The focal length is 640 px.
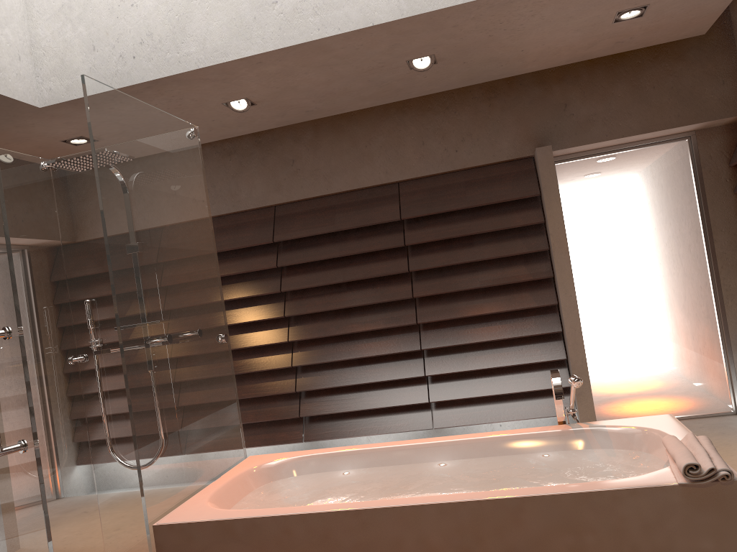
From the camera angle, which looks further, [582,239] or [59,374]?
[582,239]

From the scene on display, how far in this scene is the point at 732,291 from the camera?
441 centimetres

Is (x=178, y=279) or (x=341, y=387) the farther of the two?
(x=341, y=387)

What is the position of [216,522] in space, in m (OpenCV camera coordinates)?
(-0.54, 0.89, 2.30)

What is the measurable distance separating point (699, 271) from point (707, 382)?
0.78m

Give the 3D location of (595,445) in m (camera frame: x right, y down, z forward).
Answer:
(0.97, 0.73, 2.74)

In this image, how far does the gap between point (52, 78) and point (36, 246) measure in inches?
37.5

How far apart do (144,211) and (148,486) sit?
1094mm

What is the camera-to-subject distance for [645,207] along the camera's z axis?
4558 mm

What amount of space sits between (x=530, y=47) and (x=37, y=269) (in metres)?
2.98

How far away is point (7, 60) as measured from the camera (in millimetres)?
3308

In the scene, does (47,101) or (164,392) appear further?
(47,101)

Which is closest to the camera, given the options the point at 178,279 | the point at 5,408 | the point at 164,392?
the point at 5,408

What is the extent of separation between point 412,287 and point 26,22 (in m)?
2.91

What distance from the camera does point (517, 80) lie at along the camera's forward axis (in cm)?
446

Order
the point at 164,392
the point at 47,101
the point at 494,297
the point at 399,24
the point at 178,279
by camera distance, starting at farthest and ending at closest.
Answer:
the point at 494,297
the point at 47,101
the point at 399,24
the point at 178,279
the point at 164,392

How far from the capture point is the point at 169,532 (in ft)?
7.66

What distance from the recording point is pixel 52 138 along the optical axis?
406cm

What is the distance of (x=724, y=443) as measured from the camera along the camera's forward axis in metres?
3.86

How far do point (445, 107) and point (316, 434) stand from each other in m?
2.57

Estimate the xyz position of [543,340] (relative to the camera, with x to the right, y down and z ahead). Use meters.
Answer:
(1.21, 0.45, 4.44)

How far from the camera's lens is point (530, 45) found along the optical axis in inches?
146

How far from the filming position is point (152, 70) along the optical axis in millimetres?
3342
